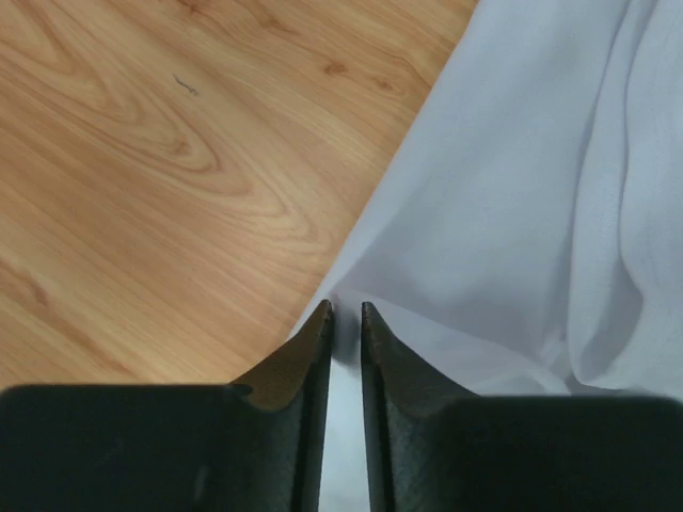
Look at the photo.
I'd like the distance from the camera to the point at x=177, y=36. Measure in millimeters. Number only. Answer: 177
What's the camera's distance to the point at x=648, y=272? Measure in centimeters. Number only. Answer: 16.3
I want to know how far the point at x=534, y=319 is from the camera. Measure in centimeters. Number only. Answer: 17.7
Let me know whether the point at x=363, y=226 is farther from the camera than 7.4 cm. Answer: yep
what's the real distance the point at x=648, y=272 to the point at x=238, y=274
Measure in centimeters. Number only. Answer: 17.6
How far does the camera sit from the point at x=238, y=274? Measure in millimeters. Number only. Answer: 201
